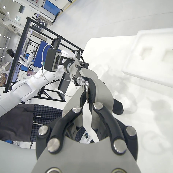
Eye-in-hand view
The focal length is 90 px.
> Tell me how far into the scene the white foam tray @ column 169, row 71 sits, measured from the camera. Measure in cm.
27.1 centimetres.
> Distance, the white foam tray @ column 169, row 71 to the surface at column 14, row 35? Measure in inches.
279.5 inches.
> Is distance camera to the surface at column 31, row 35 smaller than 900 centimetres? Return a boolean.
True
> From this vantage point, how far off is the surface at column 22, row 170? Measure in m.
0.303 metres.
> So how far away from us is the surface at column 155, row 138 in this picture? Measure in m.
0.286 metres.
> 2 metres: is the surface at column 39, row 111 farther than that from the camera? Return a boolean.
False
